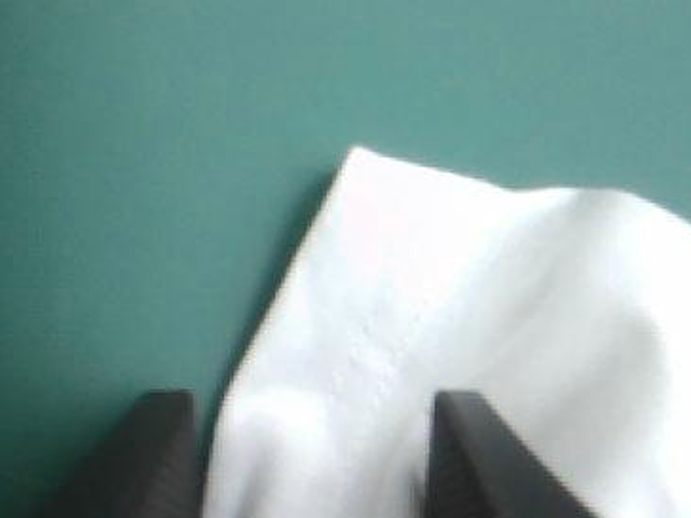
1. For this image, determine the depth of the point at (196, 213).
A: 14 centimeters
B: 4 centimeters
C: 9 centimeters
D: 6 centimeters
A
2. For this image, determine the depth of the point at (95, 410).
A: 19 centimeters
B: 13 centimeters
B
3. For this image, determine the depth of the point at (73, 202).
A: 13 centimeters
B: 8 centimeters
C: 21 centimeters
A
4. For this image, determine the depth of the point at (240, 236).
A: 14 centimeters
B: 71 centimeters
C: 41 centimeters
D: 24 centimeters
A
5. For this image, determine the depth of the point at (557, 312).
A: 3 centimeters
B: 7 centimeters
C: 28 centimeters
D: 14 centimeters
D
